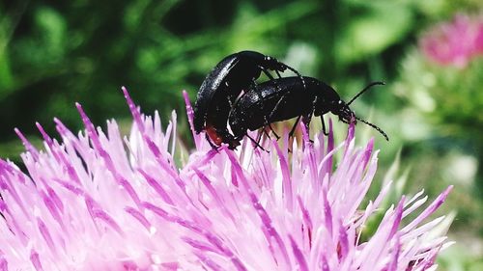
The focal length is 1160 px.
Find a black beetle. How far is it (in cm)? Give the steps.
Position in the image: (291, 104)
Endpoints: (231, 110), (383, 83)
Size in the image = √((383 − 231)² + (110 − 83)²) = 154 px
Physical size ≈ 1.2 cm
Distance from the camera = focal length × physical size / size in the image = 1160 × 1.2 / 154 = 9.0 cm
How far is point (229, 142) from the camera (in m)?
0.087
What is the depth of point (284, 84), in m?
0.086
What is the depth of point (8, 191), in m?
0.089
